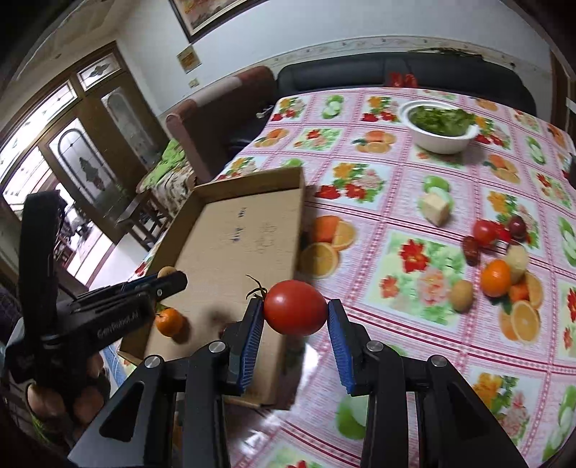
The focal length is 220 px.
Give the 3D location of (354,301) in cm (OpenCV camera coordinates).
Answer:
(5.8, 5.1, 20.3)

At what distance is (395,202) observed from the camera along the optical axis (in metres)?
0.26

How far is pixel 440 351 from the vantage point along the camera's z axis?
0.14 m

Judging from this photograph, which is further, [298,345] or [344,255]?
[344,255]

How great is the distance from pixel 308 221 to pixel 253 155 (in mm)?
262

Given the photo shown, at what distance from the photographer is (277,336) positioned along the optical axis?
19.9 cm

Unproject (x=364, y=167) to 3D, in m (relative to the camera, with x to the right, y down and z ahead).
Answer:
(0.110, -0.126, 0.318)

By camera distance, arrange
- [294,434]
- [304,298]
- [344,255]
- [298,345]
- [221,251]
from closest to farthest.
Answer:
1. [304,298]
2. [294,434]
3. [298,345]
4. [344,255]
5. [221,251]

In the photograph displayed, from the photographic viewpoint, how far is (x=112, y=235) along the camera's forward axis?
7.388 feet

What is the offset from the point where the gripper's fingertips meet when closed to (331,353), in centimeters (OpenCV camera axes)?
(3.2, 5.6, 4.9)

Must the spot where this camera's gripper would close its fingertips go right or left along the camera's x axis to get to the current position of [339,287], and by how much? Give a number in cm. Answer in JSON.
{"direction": "right", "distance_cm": 4.4}

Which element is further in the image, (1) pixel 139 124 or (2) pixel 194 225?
(1) pixel 139 124

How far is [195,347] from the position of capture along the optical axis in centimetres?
20.9

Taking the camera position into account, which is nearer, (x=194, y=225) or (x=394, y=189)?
(x=394, y=189)

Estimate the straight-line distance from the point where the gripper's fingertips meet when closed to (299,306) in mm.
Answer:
24

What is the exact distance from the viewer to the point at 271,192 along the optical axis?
0.35 meters

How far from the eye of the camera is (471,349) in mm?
132

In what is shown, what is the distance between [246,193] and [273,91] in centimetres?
160.2

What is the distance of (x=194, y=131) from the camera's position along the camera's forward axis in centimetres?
111.5

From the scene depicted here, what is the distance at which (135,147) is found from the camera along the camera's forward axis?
2275 millimetres

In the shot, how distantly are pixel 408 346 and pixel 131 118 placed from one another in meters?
3.52

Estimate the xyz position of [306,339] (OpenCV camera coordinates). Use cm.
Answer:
(1.2, 8.5, 19.3)

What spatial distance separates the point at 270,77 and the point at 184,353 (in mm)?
1946

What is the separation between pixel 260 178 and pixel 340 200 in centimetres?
12.9

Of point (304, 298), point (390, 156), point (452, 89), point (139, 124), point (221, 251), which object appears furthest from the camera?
point (139, 124)

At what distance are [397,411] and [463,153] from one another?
409 mm

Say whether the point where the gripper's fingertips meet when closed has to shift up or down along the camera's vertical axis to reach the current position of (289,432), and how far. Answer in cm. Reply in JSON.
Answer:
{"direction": "down", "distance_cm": 11.9}
